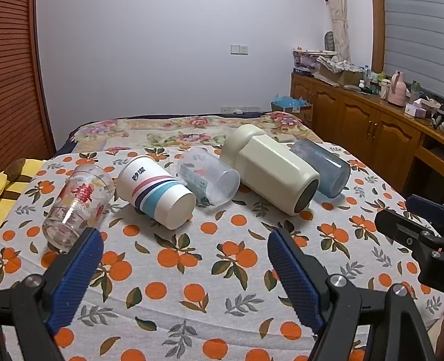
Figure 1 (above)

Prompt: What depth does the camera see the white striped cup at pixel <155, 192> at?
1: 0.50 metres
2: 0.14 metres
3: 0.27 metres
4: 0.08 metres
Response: 3: 0.27 metres

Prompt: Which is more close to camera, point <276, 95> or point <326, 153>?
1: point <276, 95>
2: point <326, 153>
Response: 2: point <326, 153>

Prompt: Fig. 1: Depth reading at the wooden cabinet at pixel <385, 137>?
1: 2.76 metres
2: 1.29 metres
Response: 2: 1.29 metres

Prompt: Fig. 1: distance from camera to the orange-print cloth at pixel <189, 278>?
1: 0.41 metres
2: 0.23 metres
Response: 2: 0.23 metres

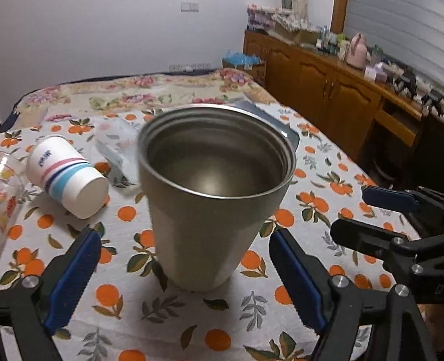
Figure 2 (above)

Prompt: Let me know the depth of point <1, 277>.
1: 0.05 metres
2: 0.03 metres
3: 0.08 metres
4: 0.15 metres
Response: 4: 0.15 metres

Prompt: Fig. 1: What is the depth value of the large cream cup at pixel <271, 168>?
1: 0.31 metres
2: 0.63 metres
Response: 1: 0.31 metres

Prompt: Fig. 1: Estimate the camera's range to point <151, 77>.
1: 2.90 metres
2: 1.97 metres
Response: 2: 1.97 metres

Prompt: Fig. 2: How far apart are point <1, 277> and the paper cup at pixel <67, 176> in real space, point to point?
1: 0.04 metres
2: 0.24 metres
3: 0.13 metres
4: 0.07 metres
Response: 3: 0.13 metres

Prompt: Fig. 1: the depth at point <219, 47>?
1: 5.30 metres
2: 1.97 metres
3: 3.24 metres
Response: 2: 1.97 metres

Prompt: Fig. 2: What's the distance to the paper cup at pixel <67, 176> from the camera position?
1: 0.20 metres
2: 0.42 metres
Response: 1: 0.20 metres

